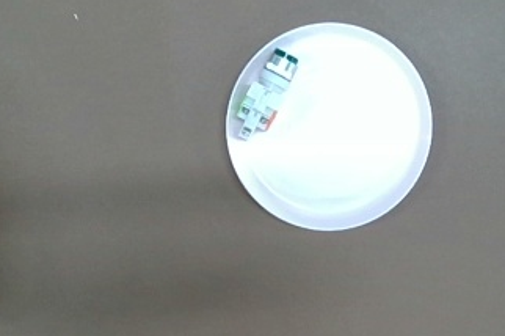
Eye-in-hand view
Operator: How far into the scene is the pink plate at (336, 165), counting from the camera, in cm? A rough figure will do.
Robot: The camera is 57 cm from the pink plate at (336, 165).
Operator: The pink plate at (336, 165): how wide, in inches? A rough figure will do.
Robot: That'd be about 7 in.
